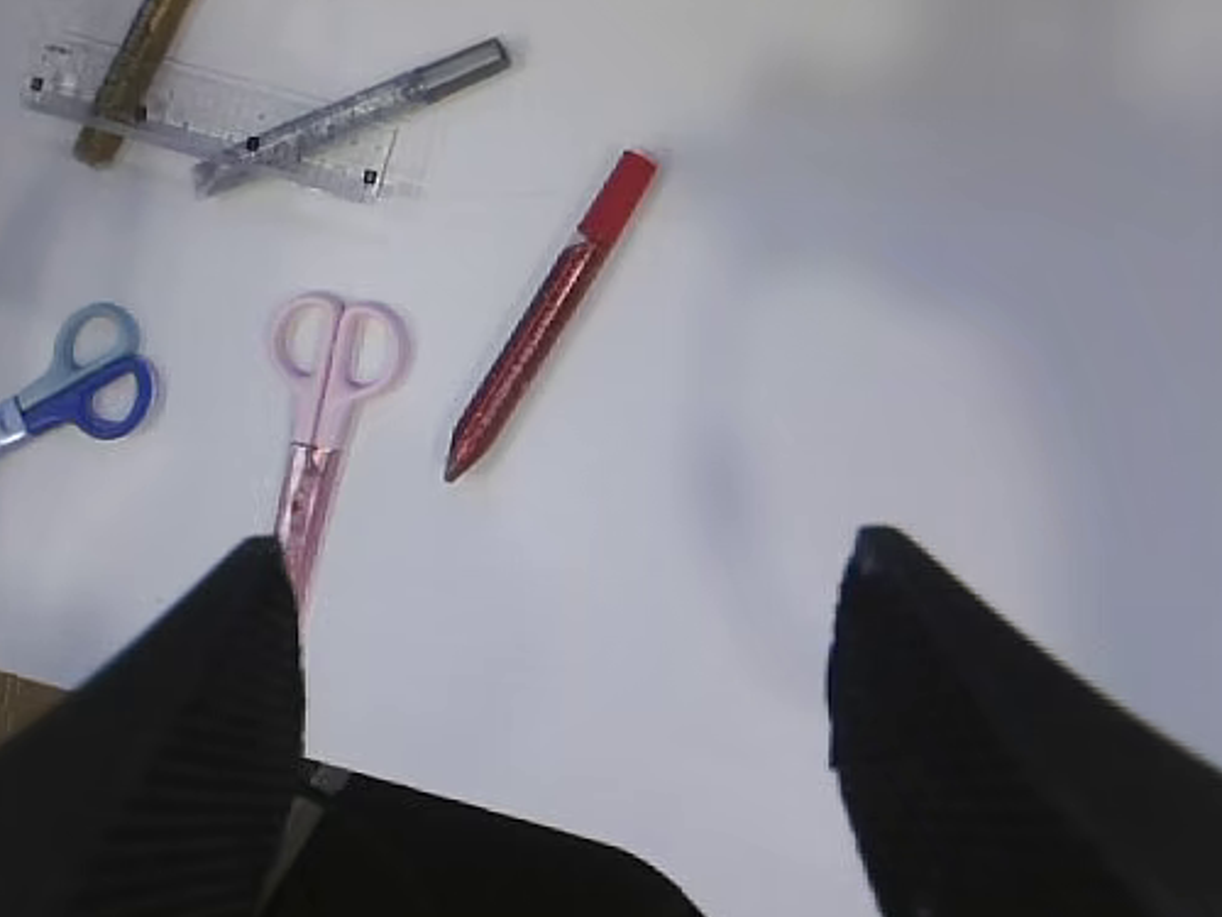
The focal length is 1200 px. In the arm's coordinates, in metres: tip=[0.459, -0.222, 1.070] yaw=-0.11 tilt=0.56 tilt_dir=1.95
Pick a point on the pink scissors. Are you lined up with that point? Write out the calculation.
Pink scissors: pixel (326, 397)
Spot straight below the gripper: (787, 436)
Gap right in the image ≈ -0.167 m
Gap up in the image ≈ 0.015 m
Image right, in the arm's axes = (cos(yaw), sin(yaw)) = (cos(-0.11), sin(-0.11)) = (0.994, -0.110)
Image up, in the arm's axes = (-sin(yaw), cos(yaw)) = (0.110, 0.994)
Move = gap right * image right + gap up * image up = -0.167 * (0.994, -0.110) + 0.015 * (0.110, 0.994) = (-0.164, 0.033) m
New position = tip + move = (0.459, -0.222) + (-0.164, 0.033) = (0.295, -0.189) m
Distance to move = sqrt((-0.164)^2 + 0.033^2) = 0.167 m
Lined up (within 0.02 m)? 0.167 >= 0.02, so no
